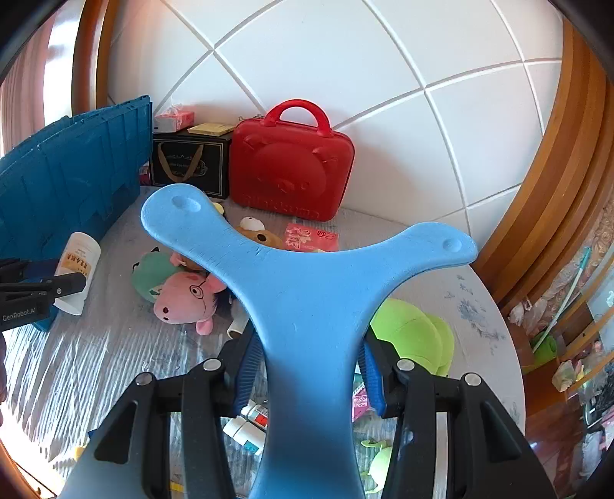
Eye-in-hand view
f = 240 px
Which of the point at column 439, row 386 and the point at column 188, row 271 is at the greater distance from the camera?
the point at column 188, row 271
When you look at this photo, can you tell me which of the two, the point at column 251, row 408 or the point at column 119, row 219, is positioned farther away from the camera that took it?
the point at column 119, row 219
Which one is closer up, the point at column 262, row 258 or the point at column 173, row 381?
the point at column 173, row 381
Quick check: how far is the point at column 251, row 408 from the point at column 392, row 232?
61.0cm
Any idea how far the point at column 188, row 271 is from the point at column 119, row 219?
37.3cm
